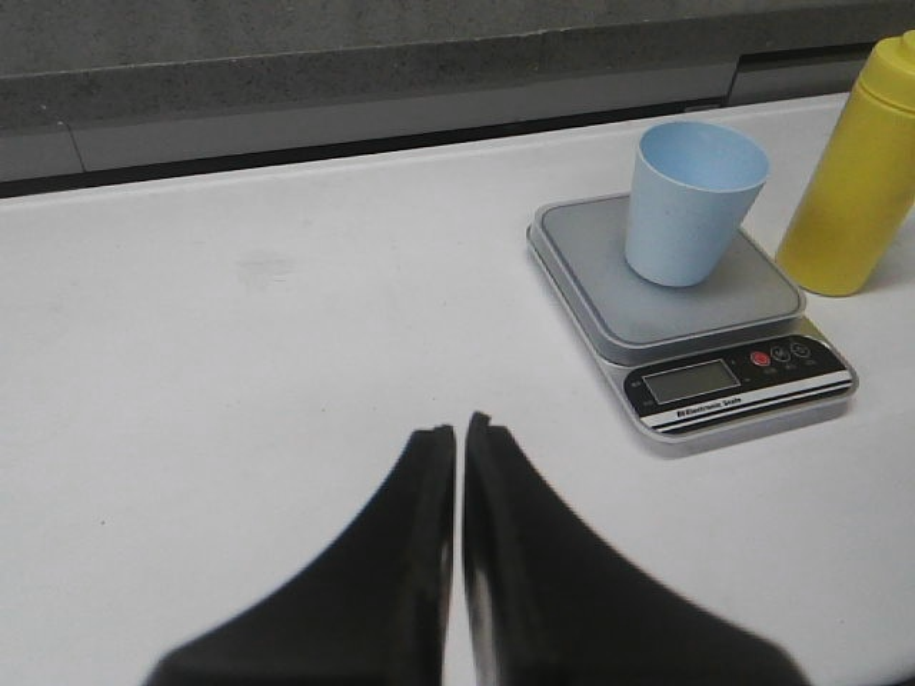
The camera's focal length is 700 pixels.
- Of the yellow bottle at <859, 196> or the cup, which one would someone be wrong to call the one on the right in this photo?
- the cup
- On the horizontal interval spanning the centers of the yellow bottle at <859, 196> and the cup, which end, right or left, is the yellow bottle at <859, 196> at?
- right
